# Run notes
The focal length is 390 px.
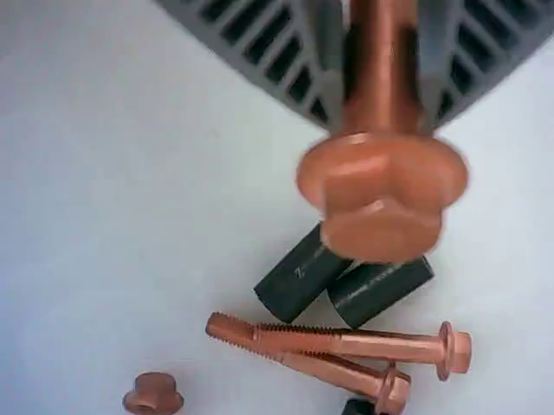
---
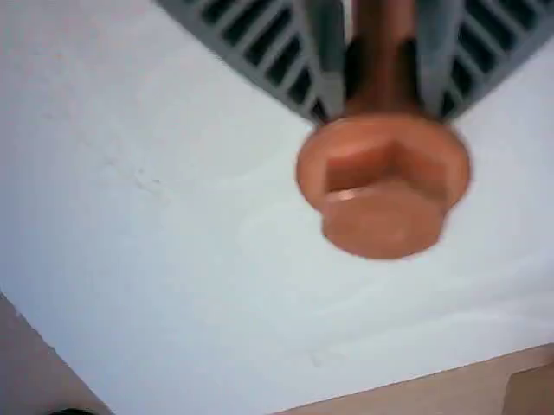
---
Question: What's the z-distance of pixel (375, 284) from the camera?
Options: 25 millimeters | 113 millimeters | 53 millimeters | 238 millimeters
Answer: 238 millimeters

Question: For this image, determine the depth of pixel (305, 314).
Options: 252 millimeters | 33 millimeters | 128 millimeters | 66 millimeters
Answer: 252 millimeters

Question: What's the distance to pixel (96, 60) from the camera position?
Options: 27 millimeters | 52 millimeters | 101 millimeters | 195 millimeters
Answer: 195 millimeters

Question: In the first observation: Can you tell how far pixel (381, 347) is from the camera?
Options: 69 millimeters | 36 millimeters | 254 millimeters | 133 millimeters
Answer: 254 millimeters

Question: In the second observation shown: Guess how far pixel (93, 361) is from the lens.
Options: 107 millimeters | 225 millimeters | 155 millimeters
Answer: 225 millimeters

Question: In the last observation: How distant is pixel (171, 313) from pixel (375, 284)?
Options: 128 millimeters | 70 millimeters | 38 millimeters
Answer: 128 millimeters

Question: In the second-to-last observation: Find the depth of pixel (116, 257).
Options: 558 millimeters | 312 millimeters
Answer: 312 millimeters

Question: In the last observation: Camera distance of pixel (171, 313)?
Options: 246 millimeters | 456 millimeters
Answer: 246 millimeters

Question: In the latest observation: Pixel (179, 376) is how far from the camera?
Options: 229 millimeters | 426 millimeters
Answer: 229 millimeters

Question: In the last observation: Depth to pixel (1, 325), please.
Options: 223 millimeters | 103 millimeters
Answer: 223 millimeters

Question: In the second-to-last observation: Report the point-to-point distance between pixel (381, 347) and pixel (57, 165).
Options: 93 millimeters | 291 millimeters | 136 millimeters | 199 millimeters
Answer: 291 millimeters

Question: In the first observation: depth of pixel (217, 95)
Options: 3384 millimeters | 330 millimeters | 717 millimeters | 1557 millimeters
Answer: 330 millimeters

